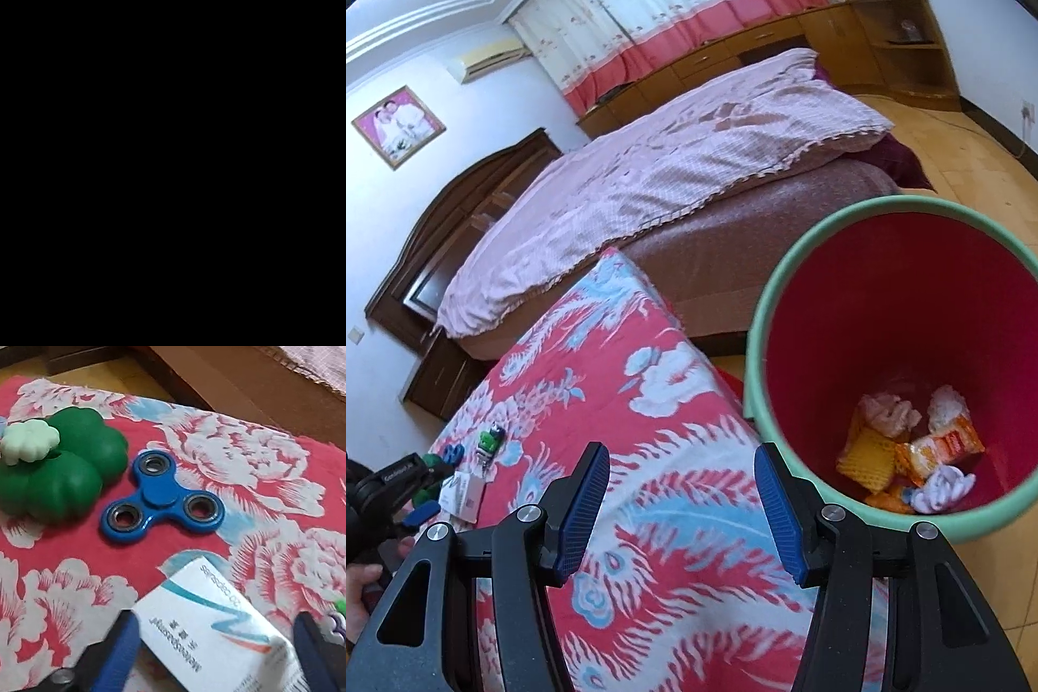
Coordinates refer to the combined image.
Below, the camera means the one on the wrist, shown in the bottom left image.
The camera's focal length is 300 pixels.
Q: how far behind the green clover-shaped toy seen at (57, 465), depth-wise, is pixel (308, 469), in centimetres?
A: Estimated 5.1 centimeters.
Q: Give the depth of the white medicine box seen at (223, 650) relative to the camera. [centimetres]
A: Roughly 11.6 centimeters from the viewpoint.
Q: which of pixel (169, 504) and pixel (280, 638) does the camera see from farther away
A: The more distant is pixel (169, 504).
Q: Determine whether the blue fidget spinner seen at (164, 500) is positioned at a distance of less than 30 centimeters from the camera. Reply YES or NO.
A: YES
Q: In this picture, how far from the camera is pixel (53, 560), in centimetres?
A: 16.0 centimeters or so.
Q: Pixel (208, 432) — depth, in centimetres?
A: Looks like 23.1 centimeters.
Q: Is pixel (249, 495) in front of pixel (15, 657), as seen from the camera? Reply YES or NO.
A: NO
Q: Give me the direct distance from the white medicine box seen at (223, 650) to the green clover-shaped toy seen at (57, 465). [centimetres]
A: 13.1 centimeters
